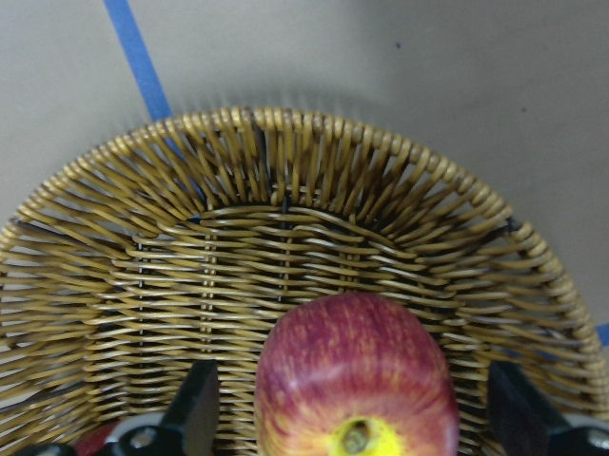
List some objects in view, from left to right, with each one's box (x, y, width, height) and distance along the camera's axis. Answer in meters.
brown wicker basket: [0, 108, 609, 347], 0.198 m
blue tape: [104, 0, 68, 121], 0.189 m
red apple: [255, 294, 204, 162], 0.147 m

